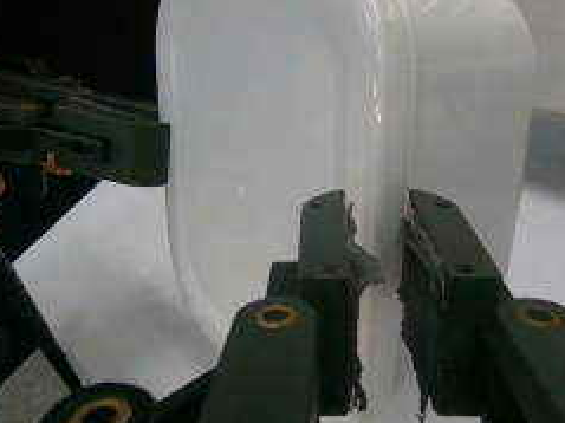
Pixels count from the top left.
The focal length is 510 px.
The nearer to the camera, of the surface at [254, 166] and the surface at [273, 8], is the surface at [273, 8].
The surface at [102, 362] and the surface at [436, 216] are 31.5 cm apart.
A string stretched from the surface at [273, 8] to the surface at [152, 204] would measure 32.1 cm.
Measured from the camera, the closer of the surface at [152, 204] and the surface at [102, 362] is the surface at [102, 362].
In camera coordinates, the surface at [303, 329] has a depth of 6.9 cm.
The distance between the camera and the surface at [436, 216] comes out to 9.3 cm.
